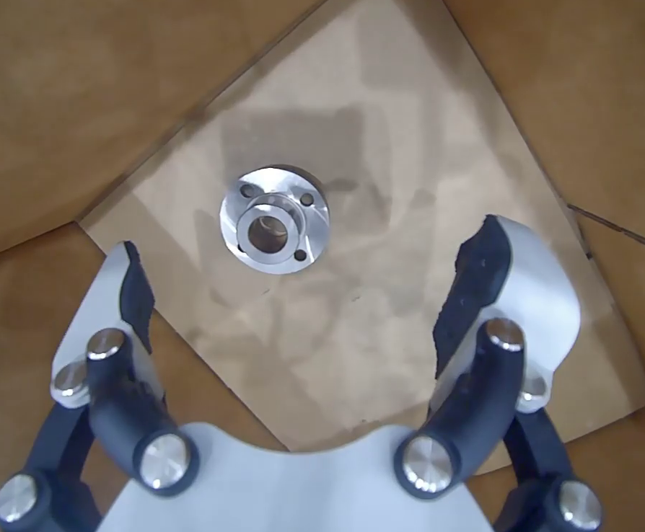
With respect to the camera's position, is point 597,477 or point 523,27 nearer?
point 523,27

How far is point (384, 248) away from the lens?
182 millimetres

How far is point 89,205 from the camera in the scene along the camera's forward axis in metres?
0.177

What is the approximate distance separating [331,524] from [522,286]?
0.210 feet

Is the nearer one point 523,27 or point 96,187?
point 523,27

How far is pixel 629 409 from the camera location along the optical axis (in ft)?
0.704

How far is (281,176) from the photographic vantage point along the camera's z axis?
157 millimetres

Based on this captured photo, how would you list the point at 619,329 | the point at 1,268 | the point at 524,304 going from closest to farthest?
the point at 524,304 < the point at 1,268 < the point at 619,329

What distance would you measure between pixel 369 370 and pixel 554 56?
18.0cm

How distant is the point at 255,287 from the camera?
7.79 inches

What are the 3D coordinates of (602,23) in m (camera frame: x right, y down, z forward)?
(0.065, -0.055, 0.070)

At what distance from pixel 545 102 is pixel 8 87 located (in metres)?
0.159

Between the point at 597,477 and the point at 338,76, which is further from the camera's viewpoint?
the point at 597,477

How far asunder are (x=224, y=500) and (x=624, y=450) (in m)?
0.250

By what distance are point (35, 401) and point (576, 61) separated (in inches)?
8.78

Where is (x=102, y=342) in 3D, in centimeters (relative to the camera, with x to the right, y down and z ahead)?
(-5.1, 1.8, 7.8)

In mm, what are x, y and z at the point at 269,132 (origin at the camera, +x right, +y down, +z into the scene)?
(-27, -65, 160)

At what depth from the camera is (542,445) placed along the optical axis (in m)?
0.078

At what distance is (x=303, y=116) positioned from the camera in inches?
6.14

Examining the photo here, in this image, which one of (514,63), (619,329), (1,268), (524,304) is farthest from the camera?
(619,329)

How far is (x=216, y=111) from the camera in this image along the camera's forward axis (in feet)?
0.516

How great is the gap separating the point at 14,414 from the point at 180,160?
127 mm

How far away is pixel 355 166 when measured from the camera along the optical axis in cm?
16.5
